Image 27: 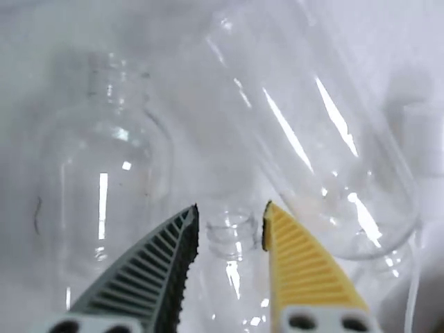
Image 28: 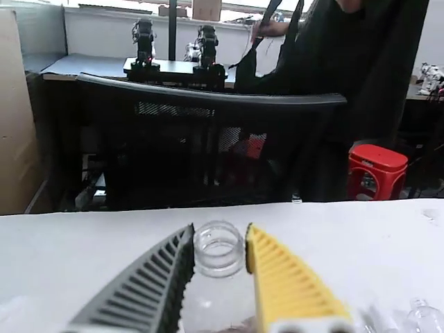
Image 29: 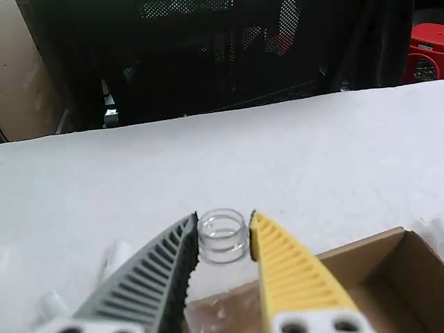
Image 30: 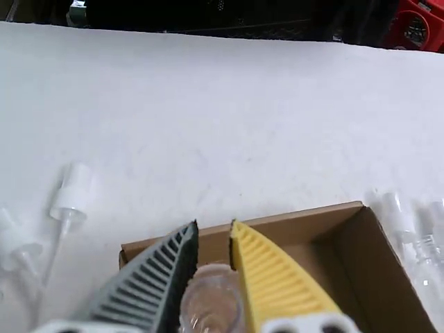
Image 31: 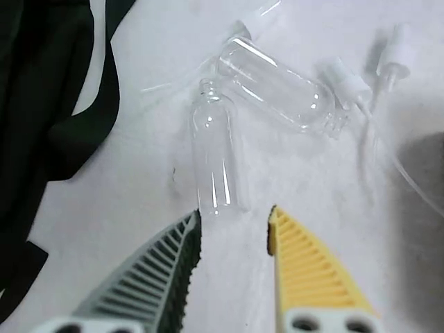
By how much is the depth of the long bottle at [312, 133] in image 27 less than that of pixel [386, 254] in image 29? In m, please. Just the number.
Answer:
0.098
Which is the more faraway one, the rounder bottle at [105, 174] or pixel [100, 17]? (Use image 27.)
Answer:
rounder bottle at [105, 174]
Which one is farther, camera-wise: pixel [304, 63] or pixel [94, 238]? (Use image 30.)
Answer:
pixel [304, 63]
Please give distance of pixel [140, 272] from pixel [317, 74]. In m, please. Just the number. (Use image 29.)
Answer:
0.597
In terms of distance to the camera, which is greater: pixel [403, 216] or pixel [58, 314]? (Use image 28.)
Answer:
pixel [403, 216]
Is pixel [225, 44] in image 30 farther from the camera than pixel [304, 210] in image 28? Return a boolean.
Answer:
false
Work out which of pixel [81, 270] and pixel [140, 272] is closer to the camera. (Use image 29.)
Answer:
pixel [140, 272]
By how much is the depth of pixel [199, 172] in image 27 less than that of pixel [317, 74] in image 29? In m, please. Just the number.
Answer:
0.482
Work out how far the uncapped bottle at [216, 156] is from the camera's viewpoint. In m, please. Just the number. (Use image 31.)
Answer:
0.264
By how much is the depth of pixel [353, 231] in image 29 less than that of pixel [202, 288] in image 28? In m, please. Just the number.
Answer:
0.096
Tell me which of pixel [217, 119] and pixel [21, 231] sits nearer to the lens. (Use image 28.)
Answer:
pixel [21, 231]
